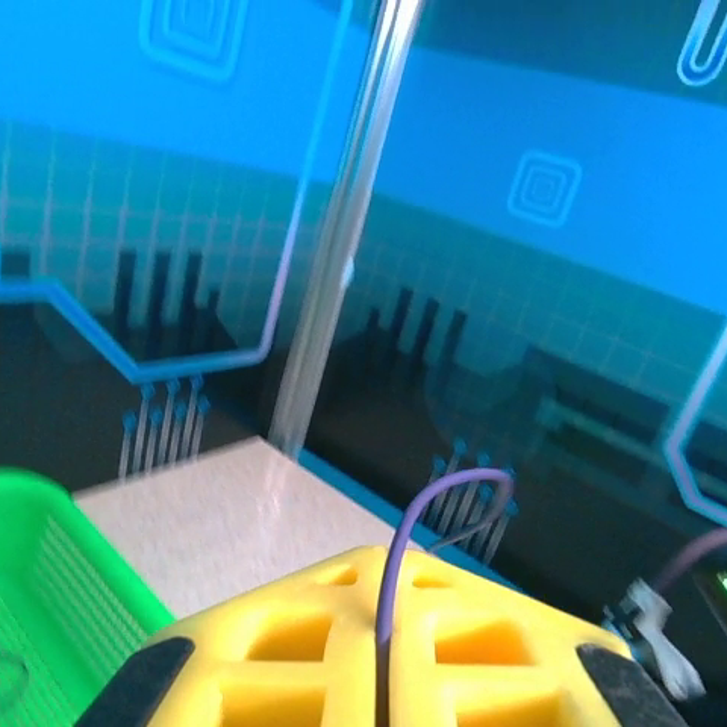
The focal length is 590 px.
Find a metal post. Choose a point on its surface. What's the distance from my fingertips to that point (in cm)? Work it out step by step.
Where the fingertips would meet: pixel (385, 579), depth ≈ 9.3 cm
Metal post: pixel (338, 241), depth ≈ 83.3 cm
Forward = object depth − fingertip depth = 83.3 − 9.3 = 74.0 cm
Right of the fingertips ≈ -5.6 cm
Down from the fingertips ≈ -20.5 cm
Straight-line distance = √(forward² + right² + down²) = √(74.0² + (-5.6)² + (-20.5)²) = 77.0 cm
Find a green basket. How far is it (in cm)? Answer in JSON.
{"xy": [18, 609], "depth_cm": 51.1}
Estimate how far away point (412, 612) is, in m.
0.070
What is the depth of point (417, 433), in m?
0.830
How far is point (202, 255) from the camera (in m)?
0.686
